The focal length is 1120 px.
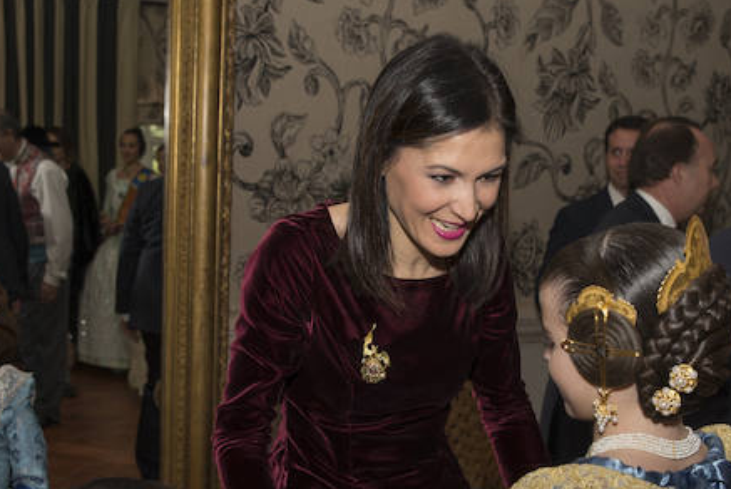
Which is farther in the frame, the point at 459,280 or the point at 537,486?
the point at 459,280

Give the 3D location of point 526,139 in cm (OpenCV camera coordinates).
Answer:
(62, -40, 429)

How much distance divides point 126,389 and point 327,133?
106 cm

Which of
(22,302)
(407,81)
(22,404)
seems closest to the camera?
(407,81)

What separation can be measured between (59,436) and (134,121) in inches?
38.1

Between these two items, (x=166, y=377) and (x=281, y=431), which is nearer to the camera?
(x=281, y=431)

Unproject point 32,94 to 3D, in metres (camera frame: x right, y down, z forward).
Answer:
(-0.95, -0.42, 3.34)

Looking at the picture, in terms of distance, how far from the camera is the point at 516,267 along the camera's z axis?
172 inches

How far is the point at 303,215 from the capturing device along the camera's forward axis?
1896mm

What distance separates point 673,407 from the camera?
1299mm

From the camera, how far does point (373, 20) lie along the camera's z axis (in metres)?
3.85

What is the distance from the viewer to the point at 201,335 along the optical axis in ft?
11.9

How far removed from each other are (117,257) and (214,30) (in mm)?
759

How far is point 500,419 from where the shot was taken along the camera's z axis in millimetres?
1967

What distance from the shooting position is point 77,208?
3489mm

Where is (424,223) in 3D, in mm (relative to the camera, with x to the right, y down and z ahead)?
(89, -31, 1691)

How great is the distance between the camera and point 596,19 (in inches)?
175

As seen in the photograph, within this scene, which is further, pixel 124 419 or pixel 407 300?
pixel 124 419

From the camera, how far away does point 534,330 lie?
4.53m

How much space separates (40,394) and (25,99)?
2.87 ft

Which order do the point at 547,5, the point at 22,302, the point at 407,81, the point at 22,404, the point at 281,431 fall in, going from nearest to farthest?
1. the point at 407,81
2. the point at 281,431
3. the point at 22,404
4. the point at 22,302
5. the point at 547,5

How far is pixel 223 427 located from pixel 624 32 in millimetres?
3223

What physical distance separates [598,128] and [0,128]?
231cm
